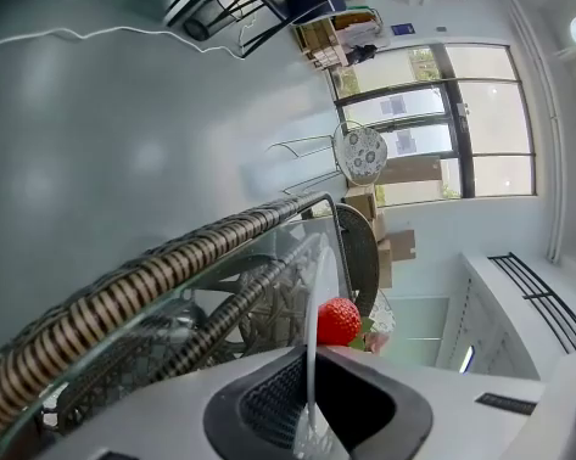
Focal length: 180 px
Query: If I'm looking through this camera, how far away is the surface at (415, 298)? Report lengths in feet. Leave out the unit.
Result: 11.5
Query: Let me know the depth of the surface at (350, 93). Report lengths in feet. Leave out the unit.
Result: 10.9
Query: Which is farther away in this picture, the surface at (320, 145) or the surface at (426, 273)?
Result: surface at (426, 273)
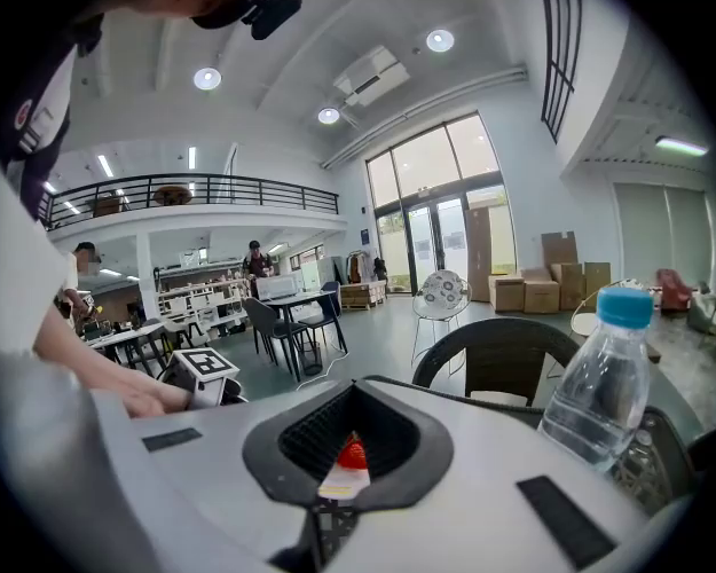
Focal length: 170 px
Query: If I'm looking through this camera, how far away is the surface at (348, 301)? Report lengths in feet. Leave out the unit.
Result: 13.2
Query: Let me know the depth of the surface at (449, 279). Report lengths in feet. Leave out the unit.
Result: 4.8
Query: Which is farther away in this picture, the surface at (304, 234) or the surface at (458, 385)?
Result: surface at (304, 234)
